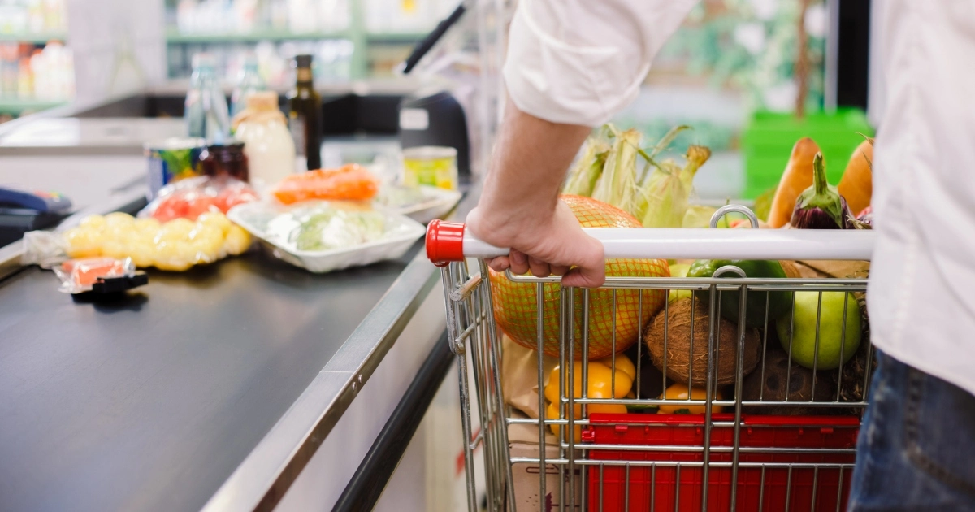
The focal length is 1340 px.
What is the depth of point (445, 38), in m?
2.078
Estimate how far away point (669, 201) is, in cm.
143.0
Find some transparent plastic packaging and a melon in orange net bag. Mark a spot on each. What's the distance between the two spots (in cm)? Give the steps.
Transparent plastic packaging: pixel (140, 240), depth ≈ 154.8 cm
Melon in orange net bag: pixel (600, 301), depth ≈ 128.1 cm
Difference across the image ≈ 51.0 cm
Depth difference = 154.8 - 128.1 = 26.7 cm
Distance = sqrt(difference across the image^2 + depth difference^2) = sqrt(51.0^2 + 26.7^2) = 57.6 cm
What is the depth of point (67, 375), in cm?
126.5
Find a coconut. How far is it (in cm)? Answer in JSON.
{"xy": [698, 344], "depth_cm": 125.6}
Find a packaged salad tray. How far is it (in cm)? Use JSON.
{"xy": [328, 232], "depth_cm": 155.6}
